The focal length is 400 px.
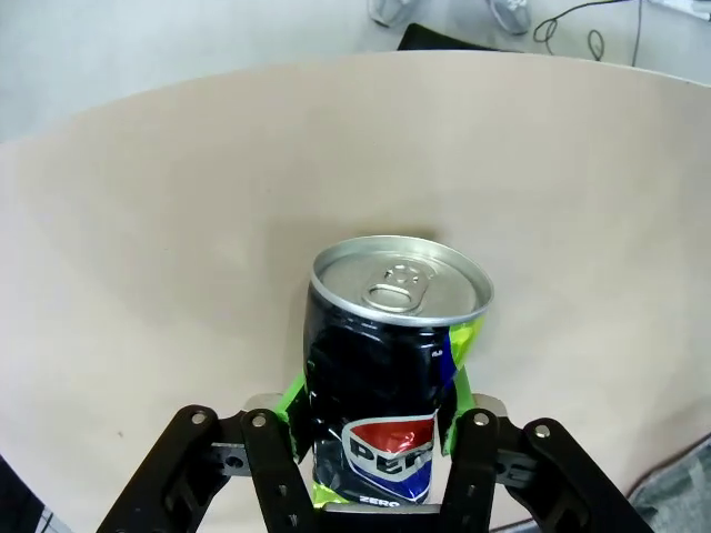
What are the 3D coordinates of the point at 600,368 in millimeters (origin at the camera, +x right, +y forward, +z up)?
(125, 176, -49)

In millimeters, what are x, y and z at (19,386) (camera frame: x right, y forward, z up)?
(-174, 150, -59)

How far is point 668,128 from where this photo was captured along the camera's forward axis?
0.120m

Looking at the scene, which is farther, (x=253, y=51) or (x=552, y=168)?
(x=253, y=51)

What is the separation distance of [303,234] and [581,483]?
10.9 cm

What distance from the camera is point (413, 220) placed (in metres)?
0.131

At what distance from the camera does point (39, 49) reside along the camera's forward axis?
2.202 feet

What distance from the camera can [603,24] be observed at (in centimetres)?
80.5

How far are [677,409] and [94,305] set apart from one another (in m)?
0.355

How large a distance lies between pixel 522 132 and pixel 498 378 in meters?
0.106

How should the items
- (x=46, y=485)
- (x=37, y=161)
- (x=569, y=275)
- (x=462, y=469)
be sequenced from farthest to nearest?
(x=46, y=485) → (x=569, y=275) → (x=37, y=161) → (x=462, y=469)

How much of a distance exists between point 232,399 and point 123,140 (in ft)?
0.364

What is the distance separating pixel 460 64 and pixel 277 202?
7.2 cm

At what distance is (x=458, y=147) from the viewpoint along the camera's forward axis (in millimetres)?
121

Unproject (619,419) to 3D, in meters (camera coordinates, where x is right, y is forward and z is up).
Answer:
(0.165, 0.202, -0.092)

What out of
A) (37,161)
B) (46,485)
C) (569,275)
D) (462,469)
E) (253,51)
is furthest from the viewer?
(253,51)

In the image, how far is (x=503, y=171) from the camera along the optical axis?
0.412 ft

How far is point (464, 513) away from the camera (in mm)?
74

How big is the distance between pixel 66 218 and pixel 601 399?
0.267m

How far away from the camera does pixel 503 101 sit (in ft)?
0.376

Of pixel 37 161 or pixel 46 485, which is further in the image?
pixel 46 485

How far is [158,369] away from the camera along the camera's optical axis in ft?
0.493

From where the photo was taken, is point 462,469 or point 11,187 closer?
point 462,469
